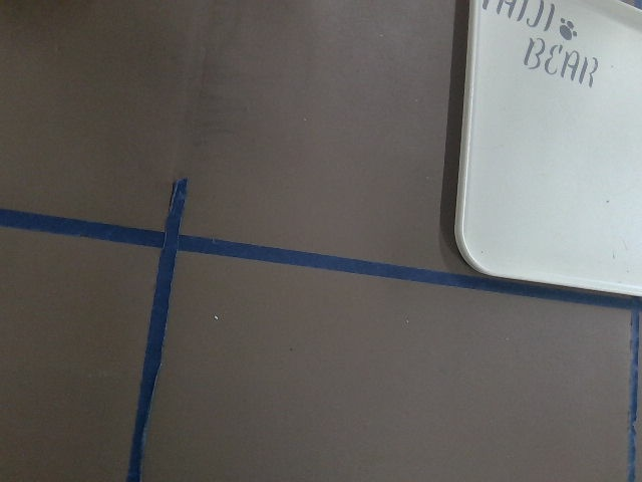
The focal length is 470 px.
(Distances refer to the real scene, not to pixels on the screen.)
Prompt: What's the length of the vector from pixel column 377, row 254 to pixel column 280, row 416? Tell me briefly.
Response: Just about 127 millimeters.

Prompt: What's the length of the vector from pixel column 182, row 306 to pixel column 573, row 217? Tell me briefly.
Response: Just about 322 millimeters.

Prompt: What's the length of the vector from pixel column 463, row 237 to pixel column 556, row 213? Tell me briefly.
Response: Just about 100 millimeters.

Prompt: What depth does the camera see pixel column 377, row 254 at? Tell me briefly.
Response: Estimated at 332 millimeters.

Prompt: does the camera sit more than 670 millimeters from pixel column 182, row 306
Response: No

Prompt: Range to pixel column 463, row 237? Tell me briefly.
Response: Looks like 347 millimeters.

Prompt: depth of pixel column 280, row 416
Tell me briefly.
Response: 300 millimeters or so.

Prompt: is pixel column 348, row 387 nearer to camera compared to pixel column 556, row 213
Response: Yes

